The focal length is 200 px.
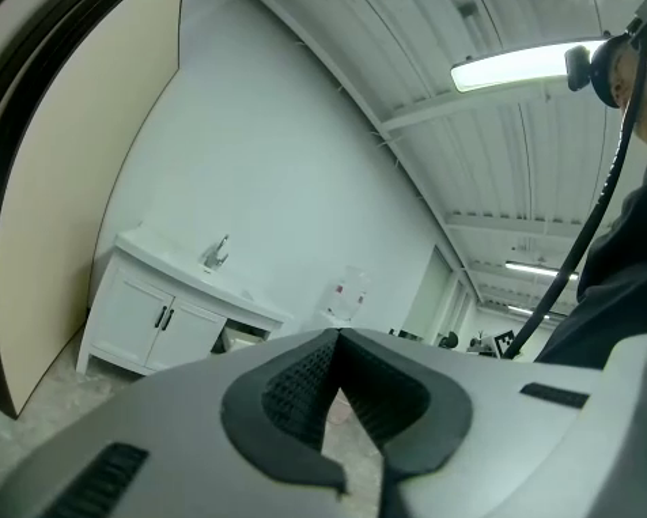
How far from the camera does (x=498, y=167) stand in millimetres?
1660

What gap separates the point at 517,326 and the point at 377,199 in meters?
5.373

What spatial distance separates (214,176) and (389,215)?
1.969 metres

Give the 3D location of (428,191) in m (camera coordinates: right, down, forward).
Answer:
(1.463, -0.922, 2.518)

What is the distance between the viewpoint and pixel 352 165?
1959mm

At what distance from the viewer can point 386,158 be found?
2.220 meters

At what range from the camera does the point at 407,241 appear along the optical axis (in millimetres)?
2742

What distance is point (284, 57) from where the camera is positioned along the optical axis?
1295 mm

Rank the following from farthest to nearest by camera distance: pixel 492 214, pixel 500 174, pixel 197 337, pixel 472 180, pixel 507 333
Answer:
pixel 492 214, pixel 472 180, pixel 500 174, pixel 197 337, pixel 507 333

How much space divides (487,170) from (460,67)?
1.440 m

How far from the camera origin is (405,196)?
255.7cm

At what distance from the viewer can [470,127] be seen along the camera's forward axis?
143.8cm

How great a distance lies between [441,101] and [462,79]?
46.4 cm

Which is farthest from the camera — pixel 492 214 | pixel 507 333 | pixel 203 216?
pixel 492 214

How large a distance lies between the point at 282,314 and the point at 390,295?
190.4 centimetres

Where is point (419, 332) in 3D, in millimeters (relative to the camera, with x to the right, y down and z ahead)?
(1898, 1527, 3837)

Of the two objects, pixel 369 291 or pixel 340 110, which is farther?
pixel 369 291

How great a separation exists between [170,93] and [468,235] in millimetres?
4436

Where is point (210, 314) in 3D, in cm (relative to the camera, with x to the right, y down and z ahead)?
(-60.9, 31.0, 104.1)

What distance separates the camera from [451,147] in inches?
71.08

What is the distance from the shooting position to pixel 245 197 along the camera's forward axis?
1.464 m

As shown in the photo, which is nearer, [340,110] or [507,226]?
[340,110]

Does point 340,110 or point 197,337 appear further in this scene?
point 340,110
